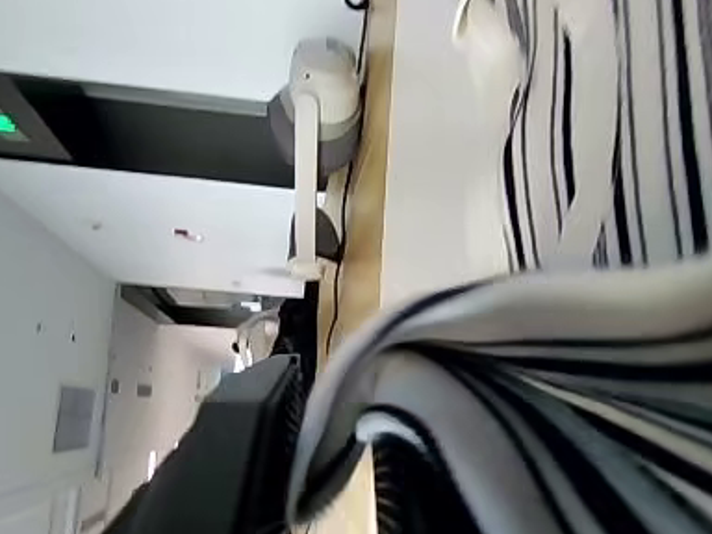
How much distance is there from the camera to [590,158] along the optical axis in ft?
0.444

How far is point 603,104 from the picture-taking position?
133 mm

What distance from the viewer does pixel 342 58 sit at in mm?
631

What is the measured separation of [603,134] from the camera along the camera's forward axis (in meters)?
0.132

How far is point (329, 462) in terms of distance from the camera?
0.078m

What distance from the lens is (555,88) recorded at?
154mm

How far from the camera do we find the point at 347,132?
0.648m

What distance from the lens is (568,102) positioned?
0.147 metres

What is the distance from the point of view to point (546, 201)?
0.496 feet
